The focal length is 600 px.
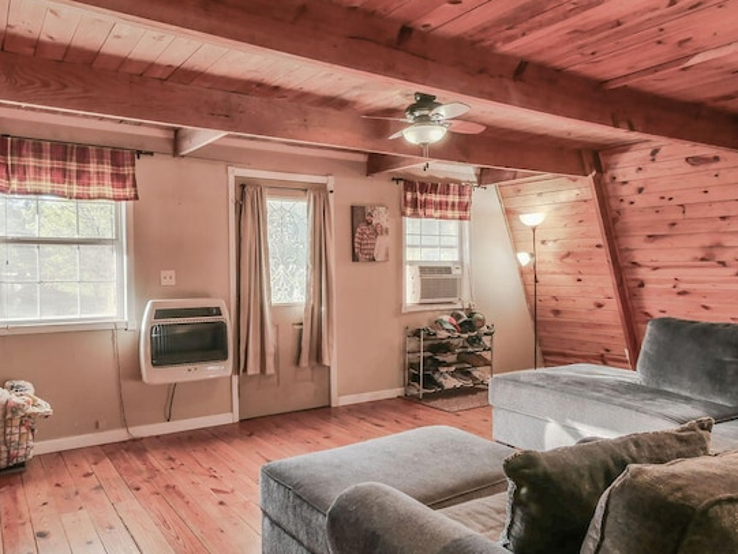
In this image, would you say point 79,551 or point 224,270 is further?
point 224,270

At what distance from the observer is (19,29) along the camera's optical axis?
2634 millimetres

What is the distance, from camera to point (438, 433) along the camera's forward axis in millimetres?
2767

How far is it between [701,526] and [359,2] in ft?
6.85

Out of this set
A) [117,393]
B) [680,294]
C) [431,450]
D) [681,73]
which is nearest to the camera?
[431,450]

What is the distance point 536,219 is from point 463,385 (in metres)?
1.82

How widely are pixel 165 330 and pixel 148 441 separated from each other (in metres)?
0.85

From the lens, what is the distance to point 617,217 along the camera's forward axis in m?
5.39

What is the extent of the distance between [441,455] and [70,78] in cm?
256

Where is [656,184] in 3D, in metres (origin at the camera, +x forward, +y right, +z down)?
(4.96, 2.37, -0.76)

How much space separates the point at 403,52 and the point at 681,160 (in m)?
3.15

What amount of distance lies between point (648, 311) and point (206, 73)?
14.7ft

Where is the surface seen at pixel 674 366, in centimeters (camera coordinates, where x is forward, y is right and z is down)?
(366, 187, 55)

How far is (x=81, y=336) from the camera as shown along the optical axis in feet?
14.2

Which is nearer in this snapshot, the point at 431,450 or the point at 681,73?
the point at 431,450

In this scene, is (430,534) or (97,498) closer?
(430,534)

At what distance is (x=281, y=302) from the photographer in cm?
531

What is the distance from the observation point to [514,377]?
4200 millimetres

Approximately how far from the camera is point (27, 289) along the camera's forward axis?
4.20m

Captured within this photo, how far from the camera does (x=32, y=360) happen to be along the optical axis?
4.16 metres

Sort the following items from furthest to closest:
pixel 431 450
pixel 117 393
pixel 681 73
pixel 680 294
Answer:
pixel 680 294 → pixel 117 393 → pixel 681 73 → pixel 431 450

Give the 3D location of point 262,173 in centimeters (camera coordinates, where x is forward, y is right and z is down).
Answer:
(511, -90, -87)

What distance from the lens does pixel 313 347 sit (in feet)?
17.8
